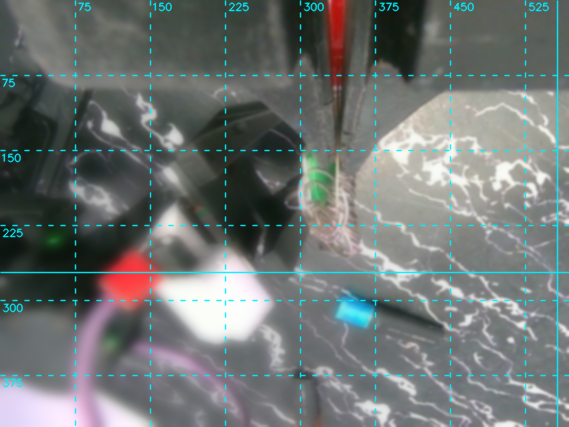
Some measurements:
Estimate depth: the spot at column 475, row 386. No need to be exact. 42 centimetres.
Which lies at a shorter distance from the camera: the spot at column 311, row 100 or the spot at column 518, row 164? The spot at column 311, row 100.
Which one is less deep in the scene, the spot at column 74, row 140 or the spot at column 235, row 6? The spot at column 235, row 6.
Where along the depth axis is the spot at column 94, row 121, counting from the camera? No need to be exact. 40 centimetres.
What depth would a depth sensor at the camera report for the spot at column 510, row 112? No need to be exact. 30 centimetres.
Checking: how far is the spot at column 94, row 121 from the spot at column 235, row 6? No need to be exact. 41 centimetres.
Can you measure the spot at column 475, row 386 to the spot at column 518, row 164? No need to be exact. 24 centimetres.
